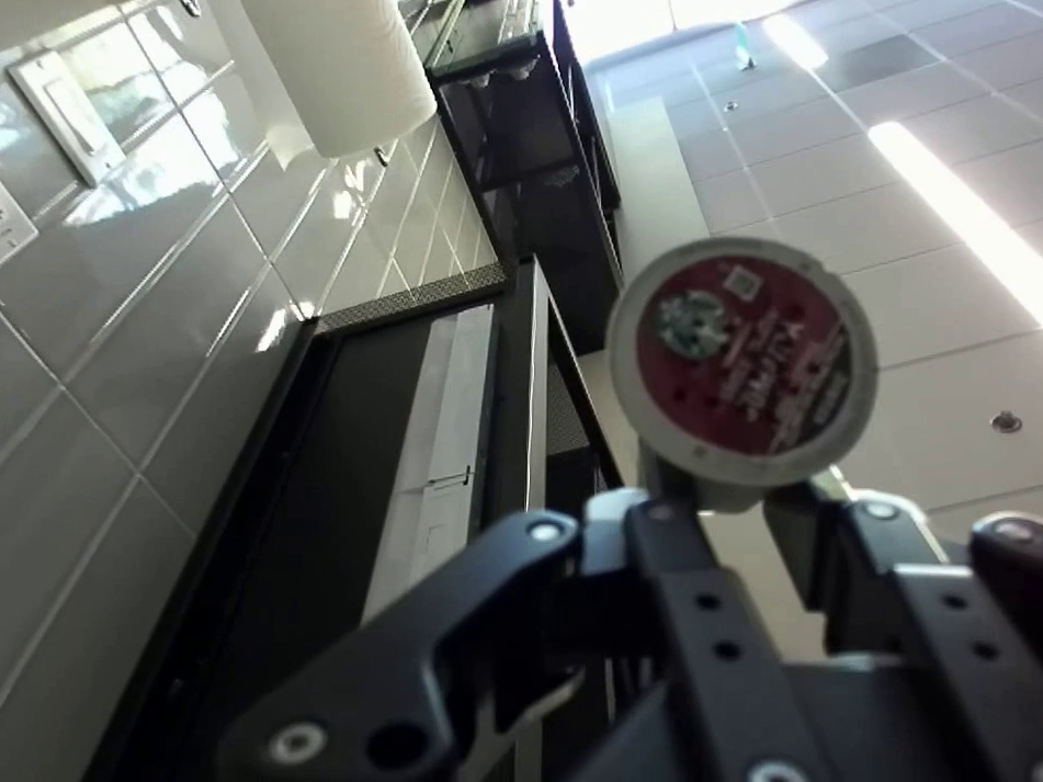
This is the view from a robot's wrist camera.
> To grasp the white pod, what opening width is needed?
46 millimeters
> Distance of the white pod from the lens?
137 millimeters
